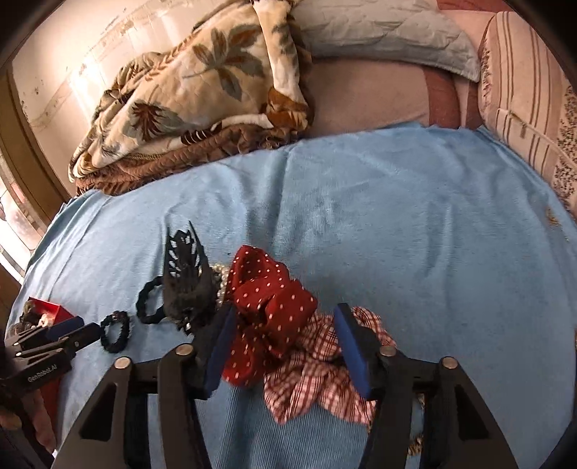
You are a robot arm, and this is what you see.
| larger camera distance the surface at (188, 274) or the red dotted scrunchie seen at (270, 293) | The surface at (188, 274). |
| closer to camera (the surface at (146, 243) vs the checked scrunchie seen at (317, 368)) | The checked scrunchie seen at (317, 368). |
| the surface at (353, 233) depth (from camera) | 20 centimeters. |
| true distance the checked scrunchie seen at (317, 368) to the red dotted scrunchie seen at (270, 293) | 5 centimeters. |
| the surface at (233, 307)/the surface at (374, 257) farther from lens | The surface at (374, 257). |
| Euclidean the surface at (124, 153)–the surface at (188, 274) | 41 centimeters. |
